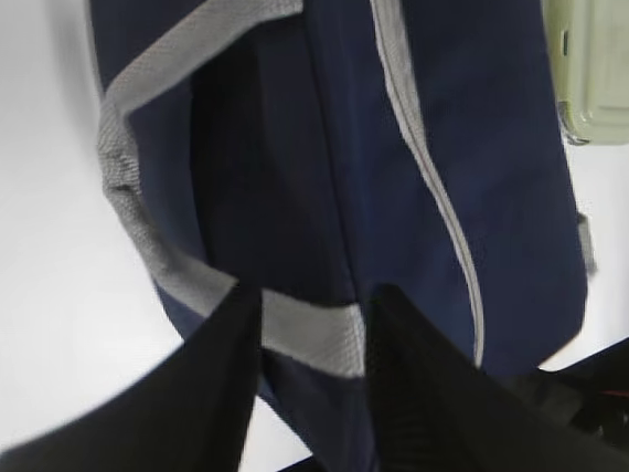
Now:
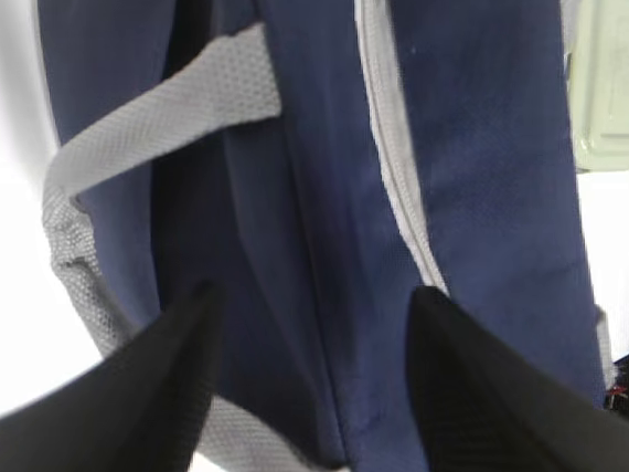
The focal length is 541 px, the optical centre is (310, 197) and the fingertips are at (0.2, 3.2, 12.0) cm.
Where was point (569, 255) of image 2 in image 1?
[551, 155]
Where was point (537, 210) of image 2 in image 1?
[524, 114]
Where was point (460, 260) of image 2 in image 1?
[455, 159]
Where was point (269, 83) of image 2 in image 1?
out of view
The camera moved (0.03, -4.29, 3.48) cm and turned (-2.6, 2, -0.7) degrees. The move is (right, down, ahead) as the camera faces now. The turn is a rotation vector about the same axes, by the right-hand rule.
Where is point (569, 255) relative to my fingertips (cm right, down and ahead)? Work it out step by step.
Match in image 1: (551, 155)
Lens distortion: small
Corrected for the turn = (551, 155) rotated by (2.6, -2, 0.7) degrees = (530, 134)
Shift in y = 134 - 255 = -121 px
Pixels from centre = 134 - 197 = -63 px
Depth = (focal length * move down - pixels from centre * move ahead) / shift = (541 * (-4.29) - (-63) * 3.48) / (-121) = (-2320.89 - (-219.24)) / (-121) = -2101.65 / (-121) = 17.4 cm
Right of the camera = (x - centre x) * depth / focal length = (569 - 310) * 17.4 / 541 = 8.3 cm
Down from the camera = (y - centre y) * depth / focal length = (255 - 197) * 17.4 / 541 = 1.9 cm
From the fingertips = (right, down, depth) - fingertips = (8.3, 1.9, 17.4) - (0.2, 3.2, 12.0) = (8.1, -1.3, 5.4) cm
Between the fingers? no
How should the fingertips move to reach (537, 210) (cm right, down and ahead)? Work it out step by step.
Match in image 1: (524, 114)
Lens distortion: small
Corrected for the turn = (524, 114) rotated by (2.6, -2, 0.7) degrees = (505, 92)
Shift in y = 92 - 210 = -118 px
Pixels from centre = 92 - 197 = -105 px
Depth = (focal length * move down - pixels from centre * move ahead) / shift = (541 * (-4.29) - (-105) * 3.48) / (-118) = (-2320.89 - (-365.4)) / (-118) = -1955.49 / (-118) = 16.6 cm
Right of the camera = (x - centre x) * depth / focal length = (537 - 310) * 16.6 / 541 = 7.0 cm
Down from the camera = (y - centre y) * depth / focal length = (210 - 197) * 16.6 / 541 = 0.4 cm
From the fingertips = (right, down, depth) - fingertips = (7.0, 0.4, 16.6) - (0.2, 3.2, 12.0) = (6.8, -2.8, 4.6) cm
Between the fingers? no
